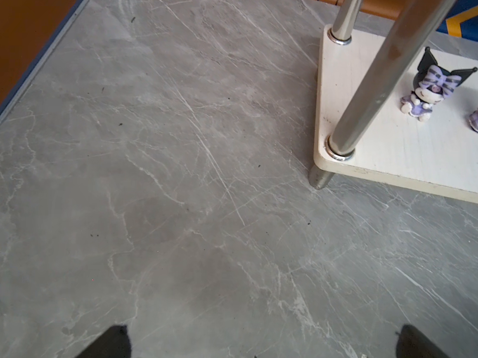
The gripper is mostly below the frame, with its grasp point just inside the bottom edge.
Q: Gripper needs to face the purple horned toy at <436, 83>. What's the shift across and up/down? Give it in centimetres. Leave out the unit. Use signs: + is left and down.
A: [-16.2, -4.9]
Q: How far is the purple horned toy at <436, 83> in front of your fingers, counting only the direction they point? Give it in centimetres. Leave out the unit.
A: 21.0
